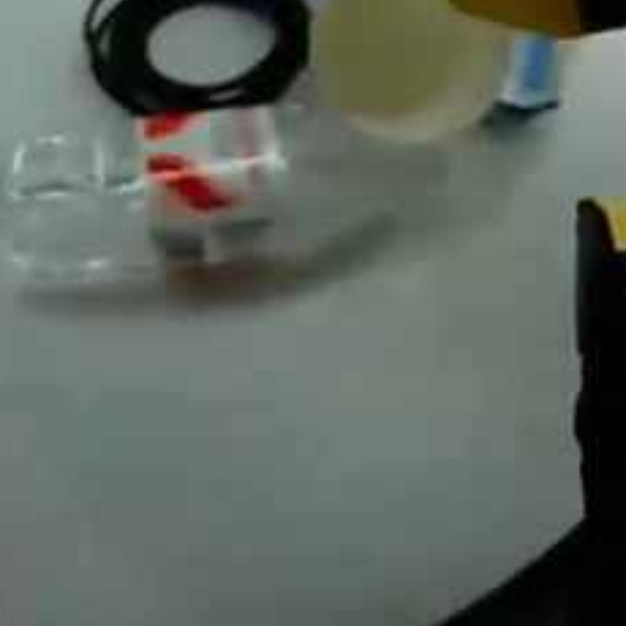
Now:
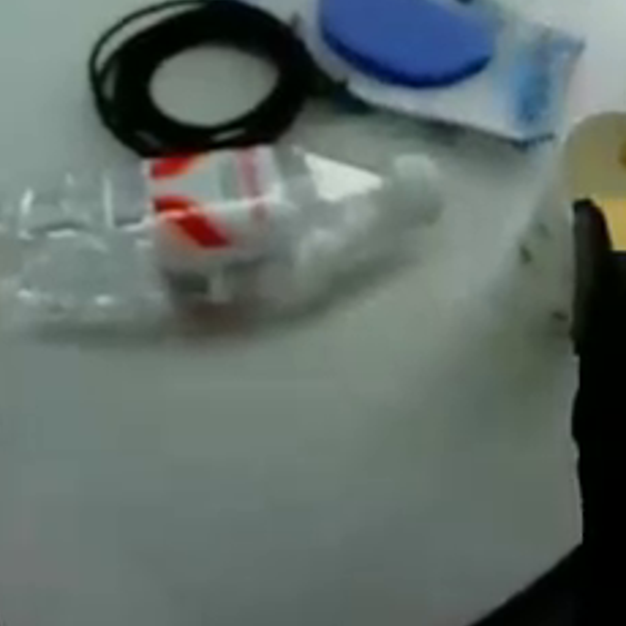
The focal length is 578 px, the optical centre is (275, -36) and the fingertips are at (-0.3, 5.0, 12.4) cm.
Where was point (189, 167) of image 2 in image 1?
[184, 127]
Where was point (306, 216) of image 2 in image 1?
[303, 178]
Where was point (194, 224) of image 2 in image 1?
[188, 185]
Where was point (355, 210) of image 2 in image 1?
[353, 173]
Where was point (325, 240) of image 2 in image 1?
[322, 204]
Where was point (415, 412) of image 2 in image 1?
[412, 386]
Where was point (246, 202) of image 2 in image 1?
[242, 163]
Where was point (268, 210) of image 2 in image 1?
[264, 172]
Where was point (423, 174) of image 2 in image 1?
[423, 138]
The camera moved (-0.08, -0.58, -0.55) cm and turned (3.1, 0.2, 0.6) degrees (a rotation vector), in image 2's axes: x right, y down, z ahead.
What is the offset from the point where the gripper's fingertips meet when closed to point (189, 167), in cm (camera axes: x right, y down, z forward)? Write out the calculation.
In image 1: (184, 127)
Lens distortion: small
With the camera's turn undone = (184, 127) rotated by (-3.1, -0.2, -0.6) degrees = (182, 162)
Disparity in x = 182 - 189 = -7 px, too small to triangulate
Estimated depth: about 19.6 cm
Right of the camera: about -3.1 cm
Down from the camera: about 7.2 cm
From the fingertips = (right, down, depth) - fingertips = (-3.1, 7.2, 19.6) - (-0.3, 5.0, 12.4) = (-2.8, 2.2, 7.2) cm
Would closing now pinch that exact spot? no
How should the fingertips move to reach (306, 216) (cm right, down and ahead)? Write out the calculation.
In image 1: (303, 178)
Lens distortion: too large to triangulate
Estimated depth: about 18.8 cm
Right of the camera: about 1.1 cm
Down from the camera: about 8.8 cm
From the fingertips = (right, down, depth) - fingertips = (1.1, 8.8, 18.8) - (-0.3, 5.0, 12.4) = (1.4, 3.8, 6.4) cm
Would closing now pinch that exact spot? no
